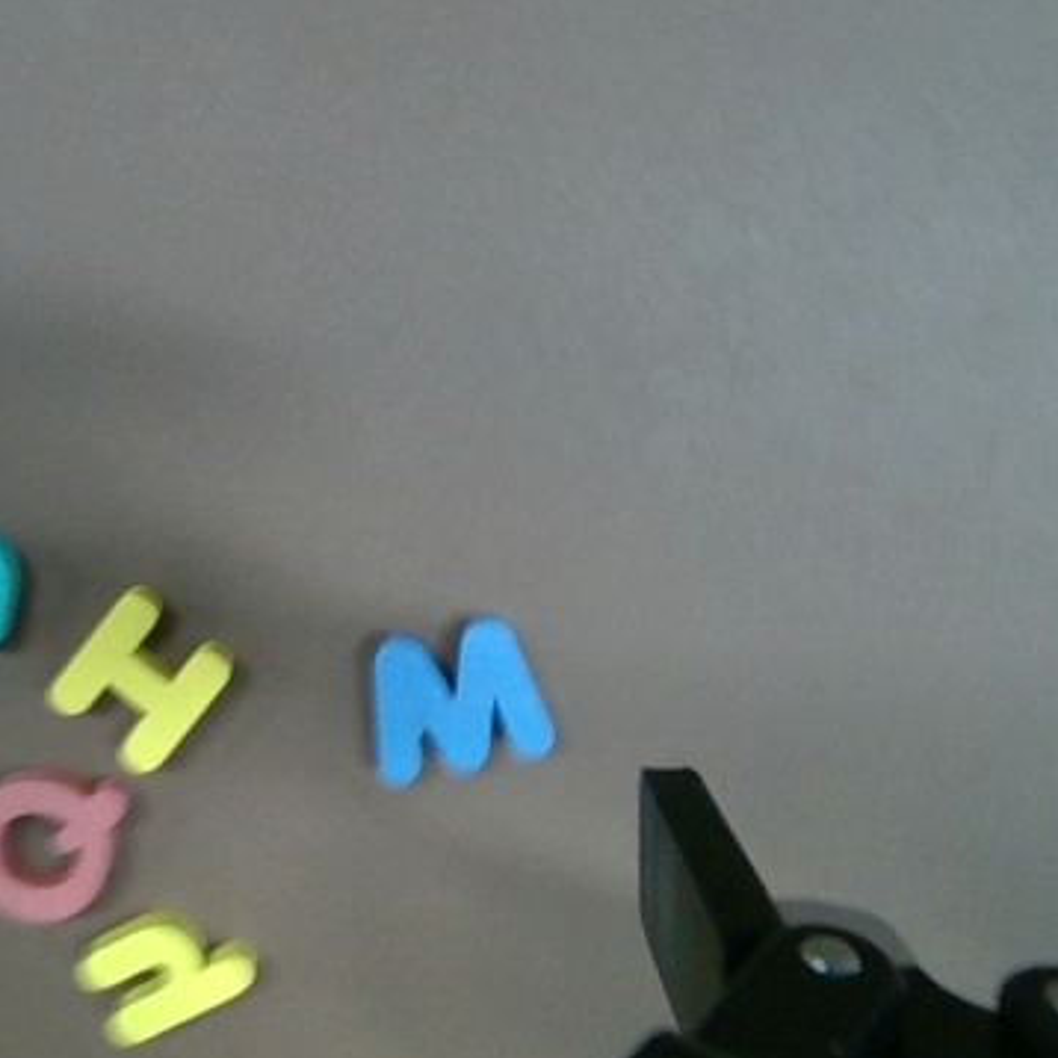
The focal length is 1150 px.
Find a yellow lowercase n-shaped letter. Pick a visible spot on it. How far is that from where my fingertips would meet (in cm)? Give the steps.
Where the fingertips would meet: pixel (306, 790), depth ≈ 16.4 cm
Yellow lowercase n-shaped letter: pixel (164, 979), depth ≈ 25.9 cm
Forward = object depth − fingertip depth = 25.9 − 16.4 = 9.5 cm
Right of the fingertips ≈ -3.9 cm
Down from the fingertips ≈ 7.8 cm
Straight-line distance = √(forward² + right² + down²) = √(9.5² + (-3.9)² + 7.8²) = 12.9 cm
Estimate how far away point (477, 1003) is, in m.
0.262
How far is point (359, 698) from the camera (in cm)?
26.0
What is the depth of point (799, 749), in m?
0.256
